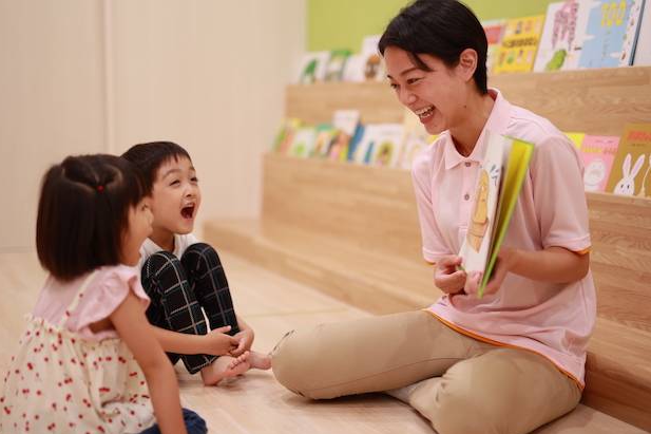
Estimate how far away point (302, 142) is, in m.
4.109
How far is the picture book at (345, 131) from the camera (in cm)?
376.8
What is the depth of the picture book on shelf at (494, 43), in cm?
294.3
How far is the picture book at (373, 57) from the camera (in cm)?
370.5
